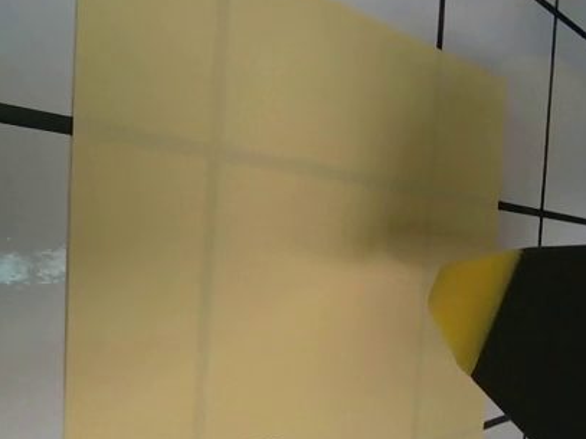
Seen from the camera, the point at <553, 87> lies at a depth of two hundred ninety-one millimetres.
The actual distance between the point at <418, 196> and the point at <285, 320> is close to seventy-seven millimetres.
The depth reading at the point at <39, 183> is one hundred twenty millimetres.
